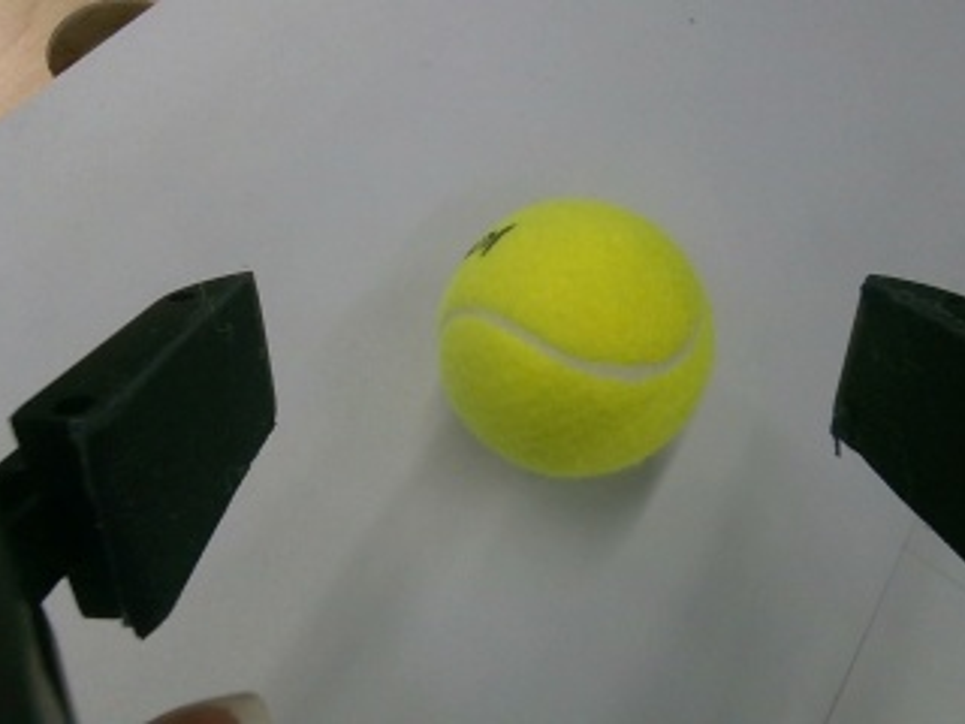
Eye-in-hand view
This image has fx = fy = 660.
Q: What does the tennis ball measure across? Roughly is fine.
A: about 60 mm
Q: What distance is the tennis ball from the camera at? Roughly is fine.
A: about 133 mm
